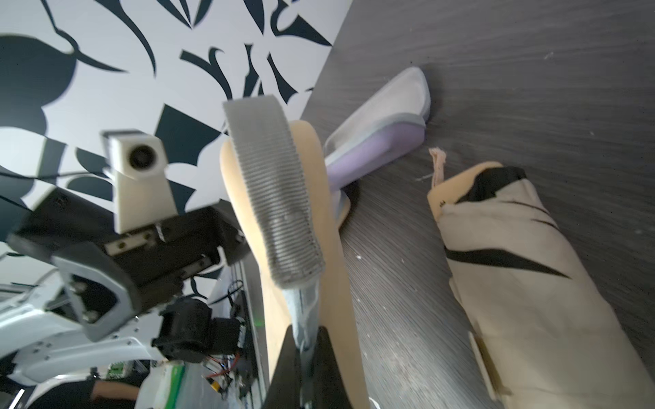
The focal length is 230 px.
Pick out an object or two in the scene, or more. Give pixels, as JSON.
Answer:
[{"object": "beige sleeve", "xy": [337, 297]}]

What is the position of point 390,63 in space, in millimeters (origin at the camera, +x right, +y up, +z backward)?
(117, 208, -356)

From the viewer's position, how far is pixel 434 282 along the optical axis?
0.672 feet

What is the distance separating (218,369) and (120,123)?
1.737 ft

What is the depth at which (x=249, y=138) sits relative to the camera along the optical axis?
0.064 m

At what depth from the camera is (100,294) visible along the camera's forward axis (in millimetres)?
164

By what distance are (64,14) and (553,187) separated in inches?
29.25

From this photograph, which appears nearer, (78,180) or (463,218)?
(463,218)

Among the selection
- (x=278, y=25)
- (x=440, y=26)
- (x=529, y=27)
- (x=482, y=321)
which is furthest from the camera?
(x=278, y=25)

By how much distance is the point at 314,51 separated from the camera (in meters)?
0.596

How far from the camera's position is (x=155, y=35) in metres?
0.474

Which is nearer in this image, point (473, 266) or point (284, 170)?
point (284, 170)

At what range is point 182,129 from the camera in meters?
0.555

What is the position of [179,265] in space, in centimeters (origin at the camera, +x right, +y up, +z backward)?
(-12.9, -5.2, -21.7)

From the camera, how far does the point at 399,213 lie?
25.7cm

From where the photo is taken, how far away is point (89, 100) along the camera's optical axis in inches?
18.63

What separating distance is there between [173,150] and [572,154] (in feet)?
2.204

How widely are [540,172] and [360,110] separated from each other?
223 millimetres
